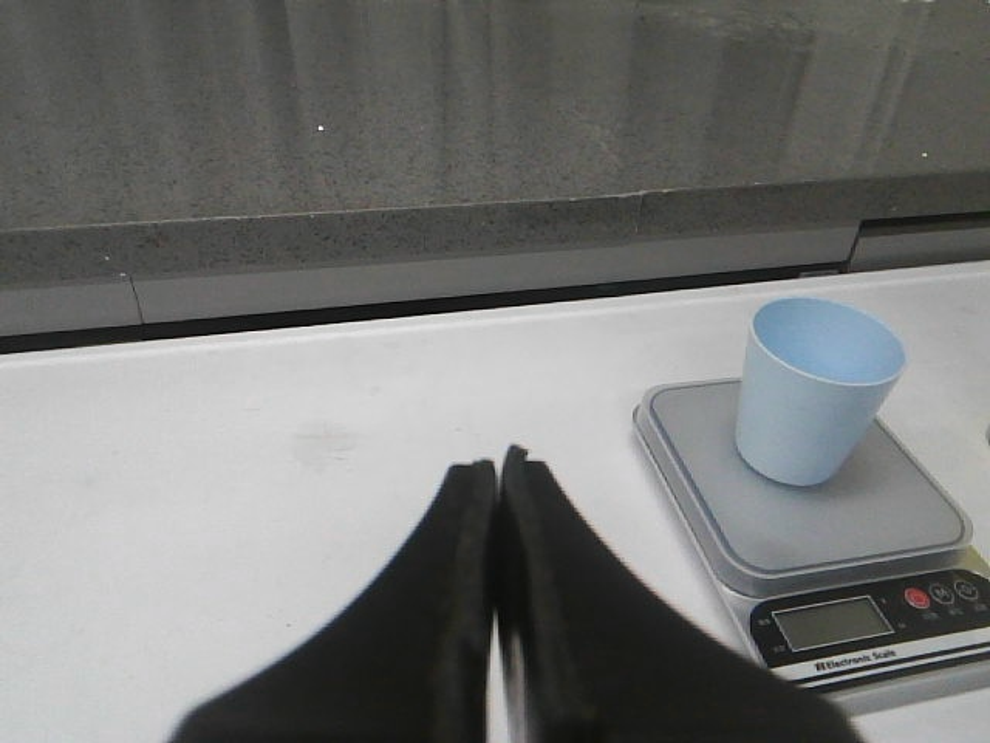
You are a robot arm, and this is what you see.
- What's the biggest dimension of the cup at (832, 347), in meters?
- Somewhere around 0.101 meters.
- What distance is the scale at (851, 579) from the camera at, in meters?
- About 0.387 meters from the camera.
